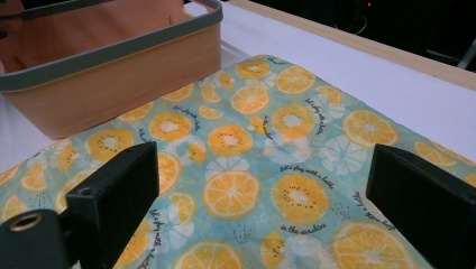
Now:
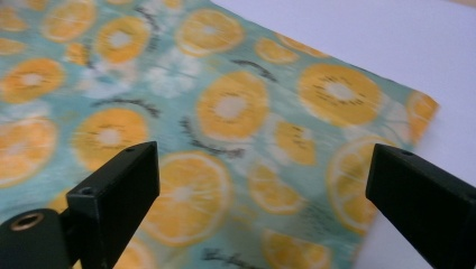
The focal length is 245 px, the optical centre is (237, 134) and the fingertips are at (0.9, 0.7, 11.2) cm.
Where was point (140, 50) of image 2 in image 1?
[310, 132]
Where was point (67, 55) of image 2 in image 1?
[251, 125]
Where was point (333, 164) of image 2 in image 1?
out of view
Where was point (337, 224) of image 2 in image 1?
out of view
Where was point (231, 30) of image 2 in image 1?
[389, 131]
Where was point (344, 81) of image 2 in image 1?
out of view
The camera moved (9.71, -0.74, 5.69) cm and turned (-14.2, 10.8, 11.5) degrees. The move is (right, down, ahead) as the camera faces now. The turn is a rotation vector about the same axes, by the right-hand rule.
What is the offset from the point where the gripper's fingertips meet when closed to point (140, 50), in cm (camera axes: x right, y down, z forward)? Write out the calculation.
In image 1: (310, 132)
Lens distortion: small
Without the rotation = (310, 132) rotated by (14.2, -10.8, -11.5) degrees = (256, 61)
Shift in x = 256 - 140 = 116 px
Pixels from centre = 256 - 237 = 19 px
Depth = (focal length * move right - pixels from centre * move ahead) / shift = (245 * 9.71 - 19 * 5.69) / 116 = (2378.95 - 108.11) / 116 = 2270.84 / 116 = 19.6 cm
Right of the camera = (x - centre x) * depth / focal length = (140 - 237) * 19.6 / 245 = -7.8 cm
Down from the camera = (y - centre y) * depth / focal length = (50 - 134) * 19.6 / 245 = -6.7 cm
Offset = (right, down, depth) - fingertips = (-7.8, -6.7, 19.6) - (0.9, 0.7, 11.2) = (-8.7, -7.4, 8.4) cm
Would the fingertips close on that exact spot? no
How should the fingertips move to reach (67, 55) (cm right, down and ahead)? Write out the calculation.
In image 1: (251, 125)
Lens distortion: small
Without the rotation = (251, 125) rotated by (14.2, -10.8, -11.5) degrees = (196, 64)
Shift in x = 196 - 67 = 129 px
Pixels from centre = 196 - 237 = -41 px
Depth = (focal length * move right - pixels from centre * move ahead) / shift = (245 * 9.71 - (-41) * 5.69) / 129 = (2378.95 - (-233.29)) / 129 = 2612.24 / 129 = 20.2 cm
Right of the camera ~ -14.2 cm
Down from the camera ~ -6.6 cm
Offset = (right, down, depth) - fingertips = (-14.2, -6.6, 20.2) - (0.9, 0.7, 11.2) = (-15.1, -7.3, 9.0) cm
Would the fingertips close on that exact spot? no
